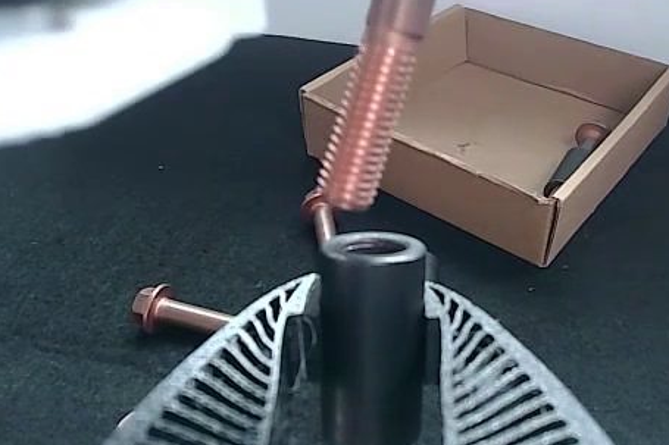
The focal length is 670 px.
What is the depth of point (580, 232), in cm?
32.6
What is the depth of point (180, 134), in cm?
40.2
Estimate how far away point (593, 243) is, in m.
0.320
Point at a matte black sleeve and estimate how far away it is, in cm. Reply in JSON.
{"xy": [371, 344], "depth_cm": 12.2}
